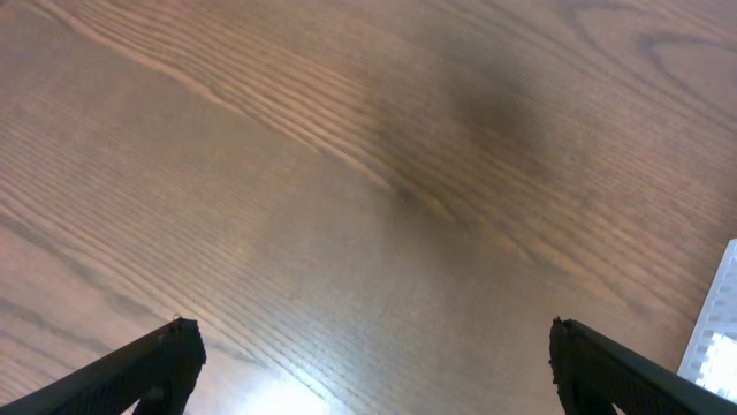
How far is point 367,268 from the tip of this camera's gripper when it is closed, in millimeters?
227

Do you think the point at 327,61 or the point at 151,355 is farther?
the point at 327,61

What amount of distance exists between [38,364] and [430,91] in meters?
0.41

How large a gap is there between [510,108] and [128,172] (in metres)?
0.36

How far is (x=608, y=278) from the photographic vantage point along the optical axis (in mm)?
317

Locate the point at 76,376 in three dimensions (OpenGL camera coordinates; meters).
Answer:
(-0.051, -0.029, -0.064)

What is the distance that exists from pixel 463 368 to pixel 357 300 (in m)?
0.10

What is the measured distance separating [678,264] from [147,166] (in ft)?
1.58

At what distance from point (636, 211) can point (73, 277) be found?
499 mm

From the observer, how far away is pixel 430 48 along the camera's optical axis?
366 mm

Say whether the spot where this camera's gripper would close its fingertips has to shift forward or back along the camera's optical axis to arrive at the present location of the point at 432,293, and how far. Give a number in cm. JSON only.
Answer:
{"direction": "forward", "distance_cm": 22.1}

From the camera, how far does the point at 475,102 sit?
353 millimetres

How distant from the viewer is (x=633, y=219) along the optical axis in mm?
328

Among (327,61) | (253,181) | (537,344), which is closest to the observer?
(537,344)

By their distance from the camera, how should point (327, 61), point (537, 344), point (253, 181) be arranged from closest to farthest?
point (537, 344)
point (253, 181)
point (327, 61)

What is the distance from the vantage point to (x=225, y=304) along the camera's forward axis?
1.038 ft

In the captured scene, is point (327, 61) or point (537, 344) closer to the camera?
point (537, 344)

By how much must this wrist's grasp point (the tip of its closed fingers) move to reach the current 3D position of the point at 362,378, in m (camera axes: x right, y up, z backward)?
(-0.006, -0.105, -0.207)

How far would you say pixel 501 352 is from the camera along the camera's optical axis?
0.30 meters

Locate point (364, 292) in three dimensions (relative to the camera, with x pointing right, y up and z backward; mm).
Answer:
(-6, -71, -317)

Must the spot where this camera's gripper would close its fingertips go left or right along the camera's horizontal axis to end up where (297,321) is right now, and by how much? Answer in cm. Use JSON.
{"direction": "left", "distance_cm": 6.1}

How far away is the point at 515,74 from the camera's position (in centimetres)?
35.9

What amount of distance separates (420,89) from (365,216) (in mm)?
134

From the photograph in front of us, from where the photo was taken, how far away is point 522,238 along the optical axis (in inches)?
12.80

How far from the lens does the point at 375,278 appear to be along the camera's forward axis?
1.049ft

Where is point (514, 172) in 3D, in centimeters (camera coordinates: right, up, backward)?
(12.9, 3.2, -33.8)
